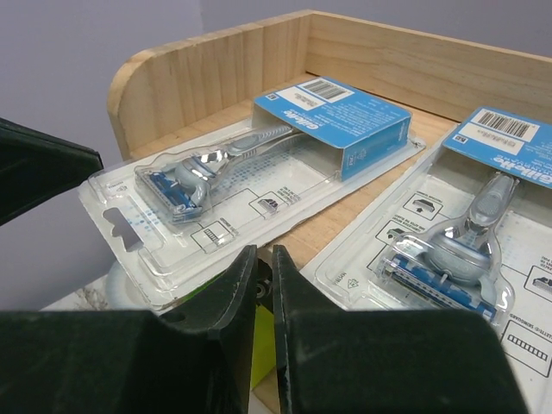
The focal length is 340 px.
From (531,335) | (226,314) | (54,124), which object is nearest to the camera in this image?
(226,314)

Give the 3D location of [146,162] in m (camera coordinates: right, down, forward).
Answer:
(-0.080, -0.028, 0.204)

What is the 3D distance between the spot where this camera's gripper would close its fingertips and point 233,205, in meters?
0.038

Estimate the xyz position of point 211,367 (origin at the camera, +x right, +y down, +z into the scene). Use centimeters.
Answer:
(-1.2, 2.9, 6.1)

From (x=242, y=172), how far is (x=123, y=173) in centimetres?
6.9

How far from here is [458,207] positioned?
17.7 cm

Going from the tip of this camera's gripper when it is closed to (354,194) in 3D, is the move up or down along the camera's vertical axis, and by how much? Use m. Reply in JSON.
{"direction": "up", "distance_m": 0.028}

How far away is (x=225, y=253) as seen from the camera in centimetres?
15.3

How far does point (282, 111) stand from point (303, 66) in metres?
0.118

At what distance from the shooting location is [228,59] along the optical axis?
0.798 feet

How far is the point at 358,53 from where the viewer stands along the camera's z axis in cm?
27.6

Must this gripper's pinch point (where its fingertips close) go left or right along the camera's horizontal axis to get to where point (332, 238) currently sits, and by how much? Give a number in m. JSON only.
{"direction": "right", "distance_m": 0.032}

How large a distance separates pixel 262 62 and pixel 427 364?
0.898 feet

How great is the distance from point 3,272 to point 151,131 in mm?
525

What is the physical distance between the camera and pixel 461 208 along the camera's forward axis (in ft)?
0.578

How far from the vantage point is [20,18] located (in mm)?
415

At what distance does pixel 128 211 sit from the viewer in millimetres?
172

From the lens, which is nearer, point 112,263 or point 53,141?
point 53,141

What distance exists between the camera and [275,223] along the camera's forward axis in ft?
0.548

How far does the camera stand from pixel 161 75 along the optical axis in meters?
0.209

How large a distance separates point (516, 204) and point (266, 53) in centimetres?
20.3

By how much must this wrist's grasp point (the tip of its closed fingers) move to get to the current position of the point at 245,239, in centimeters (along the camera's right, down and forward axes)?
(-0.9, -0.5, 1.0)

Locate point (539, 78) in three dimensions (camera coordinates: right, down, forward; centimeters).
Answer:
(16.3, -8.2, 20.9)

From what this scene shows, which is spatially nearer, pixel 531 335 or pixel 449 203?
pixel 531 335

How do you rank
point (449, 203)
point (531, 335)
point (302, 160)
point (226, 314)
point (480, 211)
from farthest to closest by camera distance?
1. point (302, 160)
2. point (449, 203)
3. point (480, 211)
4. point (531, 335)
5. point (226, 314)

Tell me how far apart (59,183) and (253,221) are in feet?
0.367

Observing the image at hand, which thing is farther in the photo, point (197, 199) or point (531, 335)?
point (197, 199)
